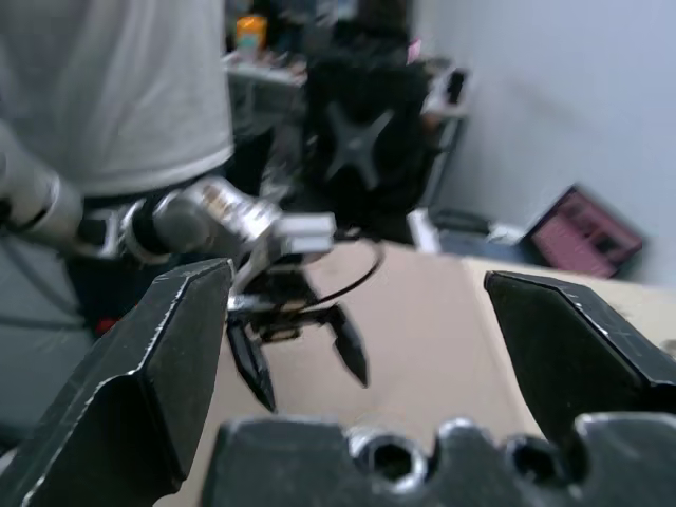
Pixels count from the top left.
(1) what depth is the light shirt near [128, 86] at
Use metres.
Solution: 0.534
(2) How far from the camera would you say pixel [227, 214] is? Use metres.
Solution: 0.362
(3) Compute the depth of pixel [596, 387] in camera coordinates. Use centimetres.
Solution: 6.7
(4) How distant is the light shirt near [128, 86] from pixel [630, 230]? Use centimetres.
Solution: 95.6
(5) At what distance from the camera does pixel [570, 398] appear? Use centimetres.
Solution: 7.3
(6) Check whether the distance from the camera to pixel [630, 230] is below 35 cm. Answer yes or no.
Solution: No.
